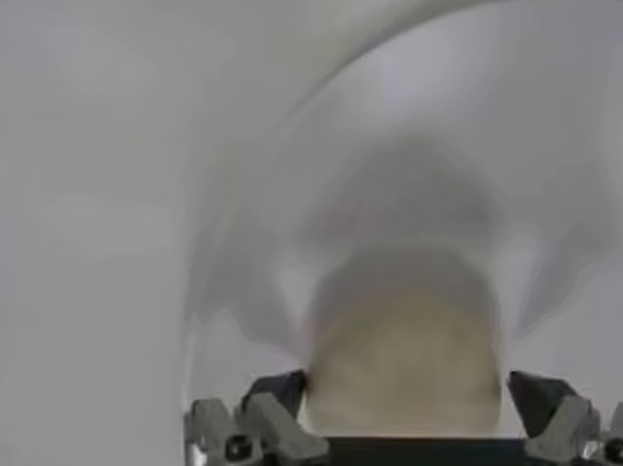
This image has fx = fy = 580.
Input: Along the viewing direction, how far away is the point at 60,456, in inches?
Output: 10.0 in
Input: How far is the point at 285,88 from me, looking through this camera, in inches?
Output: 10.0 in
Input: Where along the depth axis is the point at 602,298, counting from the camera, in inches?
Output: 9.2 in
Input: Distance of the point at 18,316 from camera < 4.7 in? Yes or no?
Output: no
Input: Find the depth of the point at 416,309. (Unit: inches)
Output: 9.4 in
Input: How far does the point at 590,100 lie from the point of view of this shot, in inches?
Output: 9.0 in
Input: From where this photo was taken, how far away is the point at 278,144, in inches?
Output: 9.6 in
